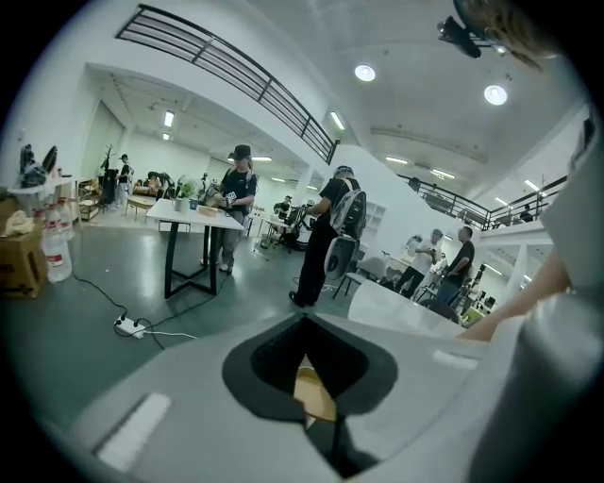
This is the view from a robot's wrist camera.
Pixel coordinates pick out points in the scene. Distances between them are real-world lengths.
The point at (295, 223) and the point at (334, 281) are 5 feet apart.
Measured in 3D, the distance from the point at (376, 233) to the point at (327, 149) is 10 feet.
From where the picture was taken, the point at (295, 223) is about 10 feet away.
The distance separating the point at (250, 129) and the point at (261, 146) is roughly 4 feet.
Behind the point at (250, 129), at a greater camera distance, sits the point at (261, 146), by 3 feet.
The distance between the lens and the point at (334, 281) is 8 feet.
